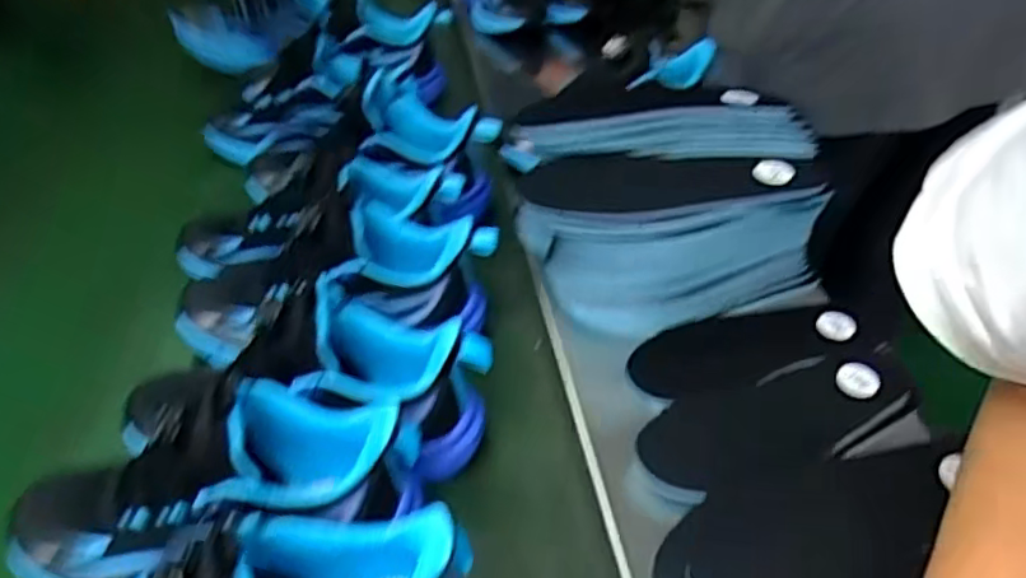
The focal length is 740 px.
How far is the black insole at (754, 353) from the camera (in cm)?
56.3
